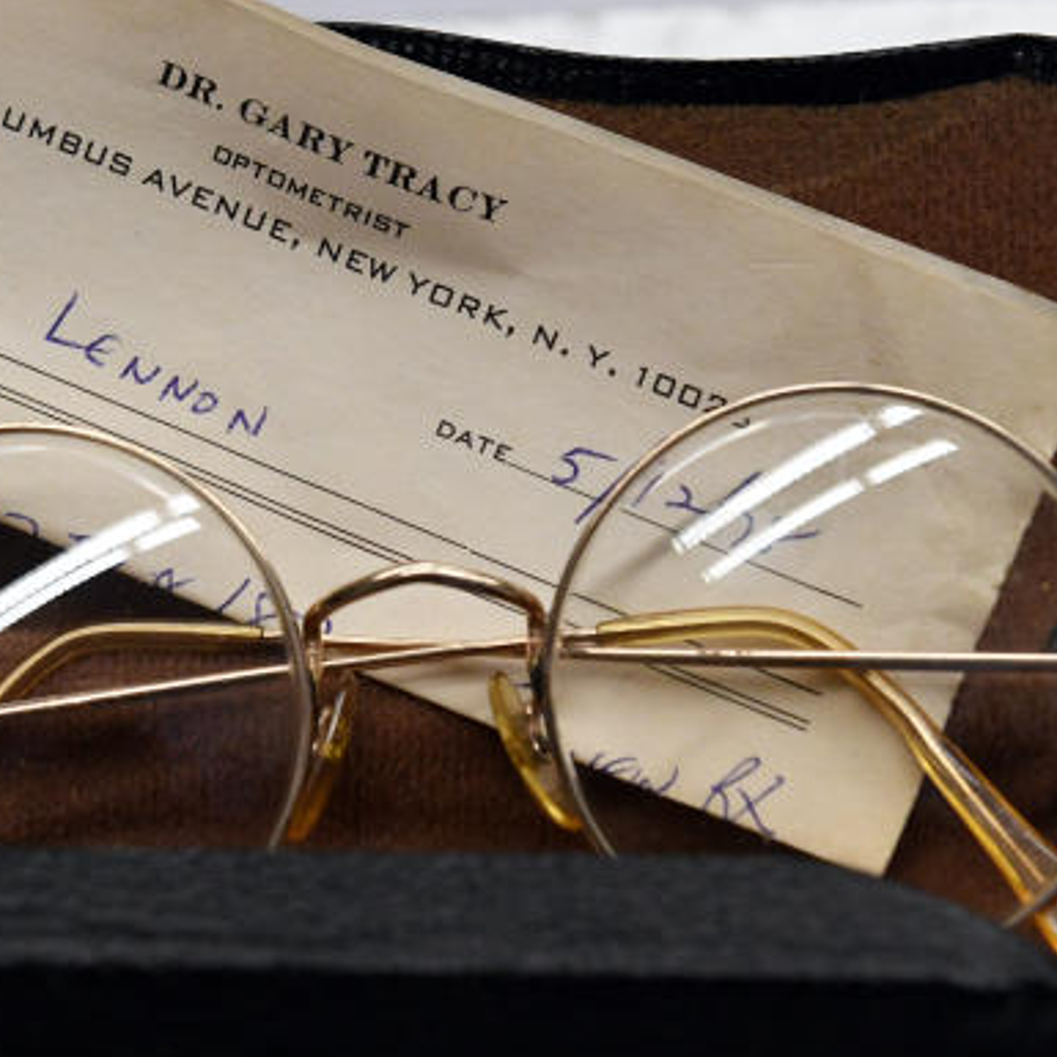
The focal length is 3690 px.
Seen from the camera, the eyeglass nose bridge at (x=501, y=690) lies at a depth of 316 mm.
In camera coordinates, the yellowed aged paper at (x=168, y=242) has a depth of 324 mm.
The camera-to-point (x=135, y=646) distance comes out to 318 mm.
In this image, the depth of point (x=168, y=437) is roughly 322 mm.
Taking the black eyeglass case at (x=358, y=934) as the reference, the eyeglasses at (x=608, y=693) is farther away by 43 mm.
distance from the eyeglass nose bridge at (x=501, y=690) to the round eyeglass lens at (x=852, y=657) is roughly 30 mm
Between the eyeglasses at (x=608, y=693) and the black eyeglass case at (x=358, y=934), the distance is 50 mm.
